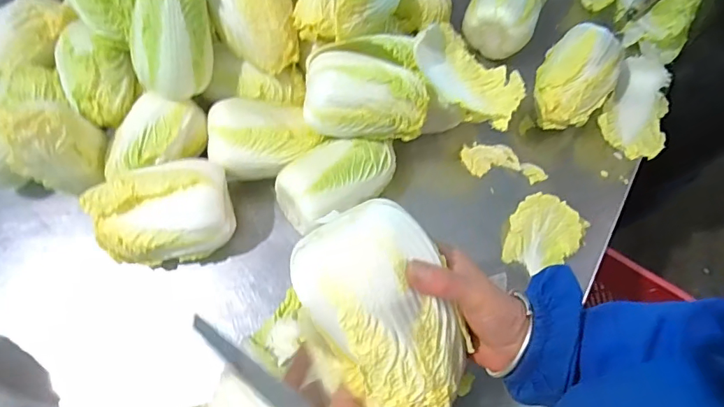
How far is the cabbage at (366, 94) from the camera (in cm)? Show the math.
Endpoints: (304, 97), (430, 97)
Real size ≈ 15.0 cm
Size in the image = 430 − 304 = 126 px
Focal length ≈ 480 px
Depth = focal length × real size / size in the image = 480 × 15.0 / 126 = 57.1 cm
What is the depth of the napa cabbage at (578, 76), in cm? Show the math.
Endpoints: (615, 35), (536, 121)
Real size ≈ 16.0 cm
Size in the image = √((615 − 536)² + (121 − 35)²) = 117 px
Depth = focal length × real size / size in the image = 480 × 16.0 / 117 = 65.6 cm
